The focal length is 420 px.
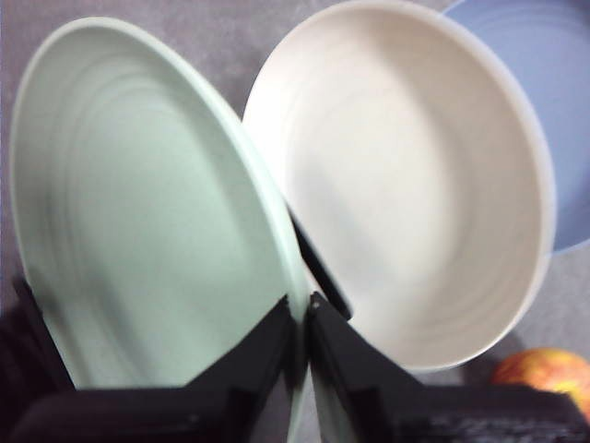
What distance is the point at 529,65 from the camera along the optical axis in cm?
31.1

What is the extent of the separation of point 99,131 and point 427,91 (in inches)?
6.21

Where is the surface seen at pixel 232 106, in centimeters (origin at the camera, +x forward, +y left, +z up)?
(37.9, 6.2, 10.5)

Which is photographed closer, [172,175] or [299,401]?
[299,401]

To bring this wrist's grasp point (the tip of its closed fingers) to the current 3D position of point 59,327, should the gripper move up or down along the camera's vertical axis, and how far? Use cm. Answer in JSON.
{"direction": "down", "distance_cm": 2.8}

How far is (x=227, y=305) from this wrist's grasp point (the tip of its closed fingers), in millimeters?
41

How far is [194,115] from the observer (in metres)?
0.143

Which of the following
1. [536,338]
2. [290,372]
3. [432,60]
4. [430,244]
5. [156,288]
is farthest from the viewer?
[536,338]

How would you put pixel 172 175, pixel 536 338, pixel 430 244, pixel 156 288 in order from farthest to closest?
pixel 536 338, pixel 430 244, pixel 156 288, pixel 172 175

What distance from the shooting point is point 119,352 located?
0.208 metres

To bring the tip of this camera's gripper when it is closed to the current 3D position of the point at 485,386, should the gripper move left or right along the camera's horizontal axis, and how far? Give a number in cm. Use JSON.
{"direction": "right", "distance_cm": 2.5}

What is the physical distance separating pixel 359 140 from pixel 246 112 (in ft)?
0.290

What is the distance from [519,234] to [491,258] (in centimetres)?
2.2

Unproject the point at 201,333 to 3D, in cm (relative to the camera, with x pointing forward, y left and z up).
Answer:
(17.3, 4.1, -4.6)

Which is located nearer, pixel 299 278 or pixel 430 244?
pixel 299 278

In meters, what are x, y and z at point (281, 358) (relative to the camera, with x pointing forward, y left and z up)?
(0.095, 0.005, -0.031)

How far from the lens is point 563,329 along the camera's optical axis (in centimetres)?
37.5

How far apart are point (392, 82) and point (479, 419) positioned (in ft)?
0.682

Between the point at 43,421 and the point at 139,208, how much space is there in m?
0.131

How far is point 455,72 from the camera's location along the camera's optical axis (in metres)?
0.196

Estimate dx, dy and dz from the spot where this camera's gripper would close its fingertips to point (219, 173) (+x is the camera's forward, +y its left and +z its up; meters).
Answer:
(0.014, 0.029, 0.044)

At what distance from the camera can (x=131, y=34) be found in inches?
5.31

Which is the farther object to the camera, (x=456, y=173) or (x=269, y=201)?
(x=456, y=173)

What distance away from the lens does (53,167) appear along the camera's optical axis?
19.6 centimetres

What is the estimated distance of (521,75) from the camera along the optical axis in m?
0.315

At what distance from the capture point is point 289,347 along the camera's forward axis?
10.5 centimetres

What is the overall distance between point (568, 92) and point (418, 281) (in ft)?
0.599
